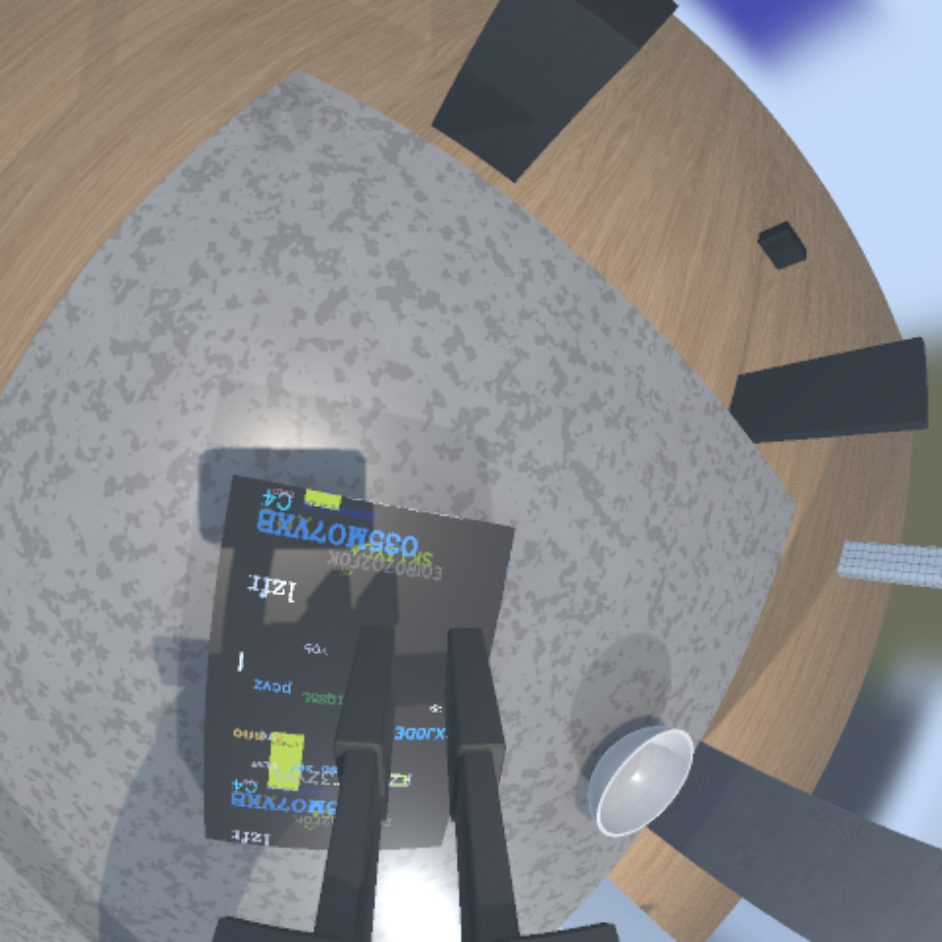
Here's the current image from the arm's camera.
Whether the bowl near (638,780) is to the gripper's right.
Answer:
yes
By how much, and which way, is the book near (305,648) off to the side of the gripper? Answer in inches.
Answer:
Around 2.3 in left.
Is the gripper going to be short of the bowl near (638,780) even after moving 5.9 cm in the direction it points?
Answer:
yes
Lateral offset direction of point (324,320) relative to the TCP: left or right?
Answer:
Confirmed: left.
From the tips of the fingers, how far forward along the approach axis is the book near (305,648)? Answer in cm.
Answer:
8.6 cm.
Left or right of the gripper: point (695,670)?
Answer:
Easy: right.
